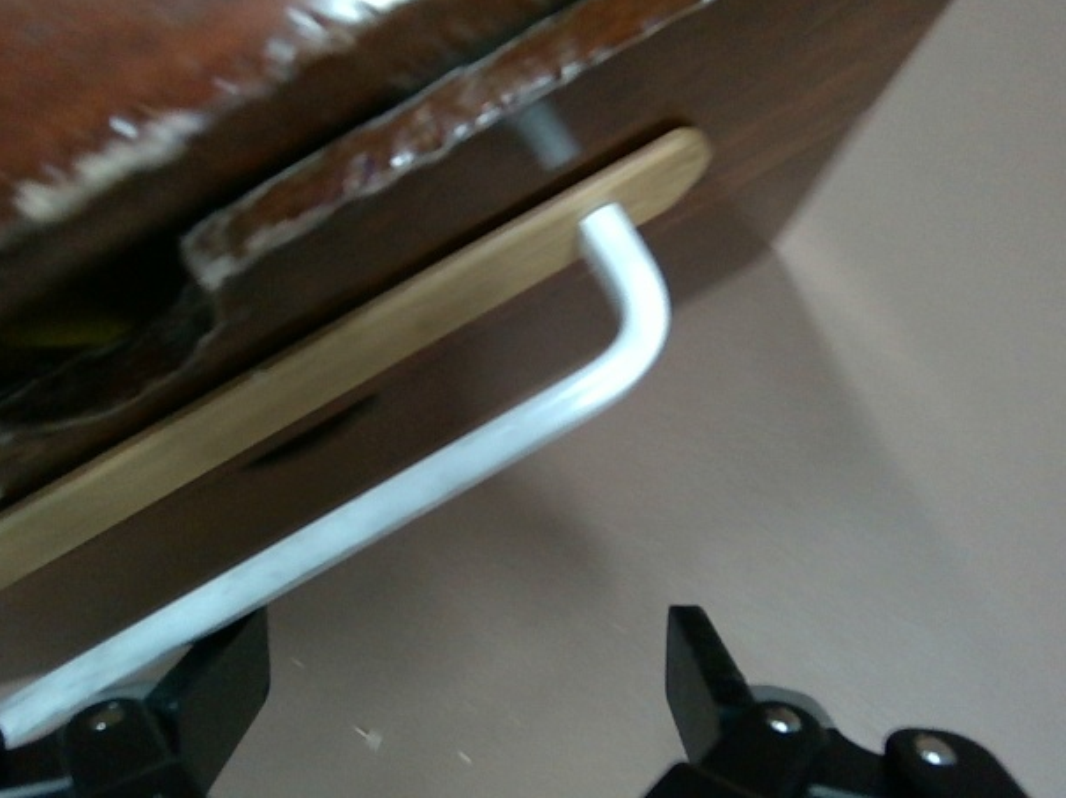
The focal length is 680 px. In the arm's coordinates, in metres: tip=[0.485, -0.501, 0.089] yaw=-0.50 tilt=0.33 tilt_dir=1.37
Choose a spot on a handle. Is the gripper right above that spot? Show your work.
Handle: pixel (614, 252)
Going straight down, the gripper lands at: (509, 604)
Gap right in the picture: about 0.036 m
Gap up in the picture: about 0.073 m
Picture right, in the arm's axes = (cos(yaw), sin(yaw)) = (cos(-0.50), sin(-0.50)) = (0.878, -0.479)
Picture up, in the arm's axes = (-sin(yaw), cos(yaw)) = (0.479, 0.878)
Move = gap right * picture right + gap up * picture up = 0.036 * (0.878, -0.479) + 0.073 * (0.479, 0.878) = (0.067, 0.047) m
New position = tip + move = (0.485, -0.501) + (0.067, 0.047) = (0.552, -0.454) m
Length of the move = sqrt(0.067^2 + 0.047^2) = 0.082 m
Lined up (within 0.02 m)? 0.082 >= 0.02, so no
